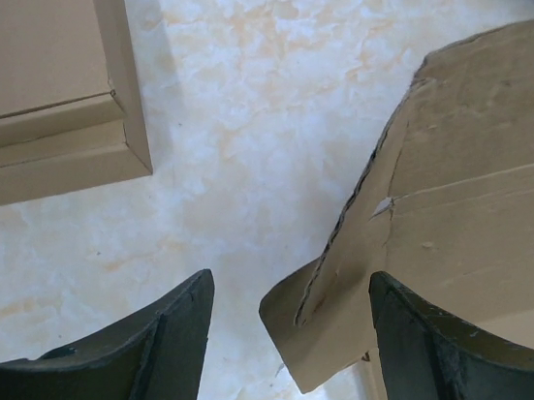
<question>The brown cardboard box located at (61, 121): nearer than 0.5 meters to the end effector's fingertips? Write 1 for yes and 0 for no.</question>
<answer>1</answer>
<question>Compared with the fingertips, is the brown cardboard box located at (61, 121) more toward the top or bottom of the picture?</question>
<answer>top</answer>
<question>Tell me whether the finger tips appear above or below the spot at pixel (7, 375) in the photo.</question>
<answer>above</answer>
